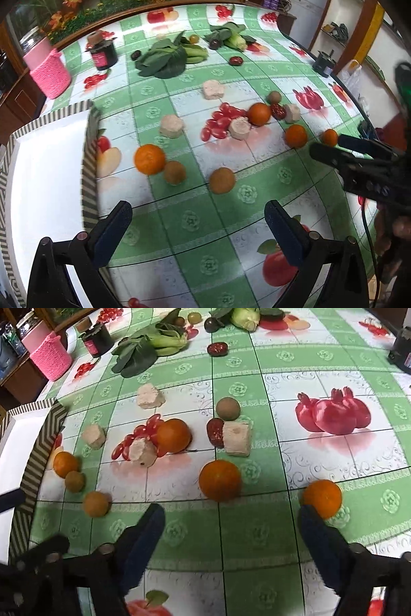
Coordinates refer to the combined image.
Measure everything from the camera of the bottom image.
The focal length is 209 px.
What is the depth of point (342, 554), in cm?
6.7
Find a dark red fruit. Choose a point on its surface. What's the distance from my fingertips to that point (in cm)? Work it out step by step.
Where the fingertips would meet: at (232, 507), depth ≈ 12.9 cm
Dark red fruit: at (215, 430), depth ≈ 18.4 cm
Forward = object depth − fingertip depth = 18.4 − 12.9 = 5.5 cm
Right of the fingertips ≈ -1.5 cm
Down from the fingertips ≈ -5.4 cm
Straight-line distance = √(forward² + right² + down²) = √(5.5² + (-1.5)² + (-5.4)²) = 7.9 cm
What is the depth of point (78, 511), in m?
0.176
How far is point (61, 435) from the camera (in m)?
0.238
